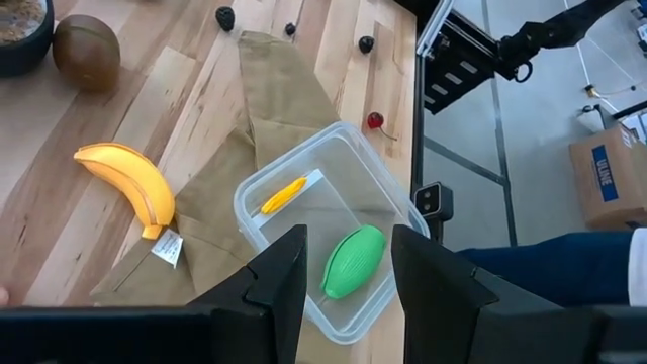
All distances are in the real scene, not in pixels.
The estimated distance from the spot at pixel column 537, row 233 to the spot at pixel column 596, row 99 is 254 cm.
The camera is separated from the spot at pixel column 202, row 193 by 33 cm.
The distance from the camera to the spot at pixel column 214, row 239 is 31 cm.
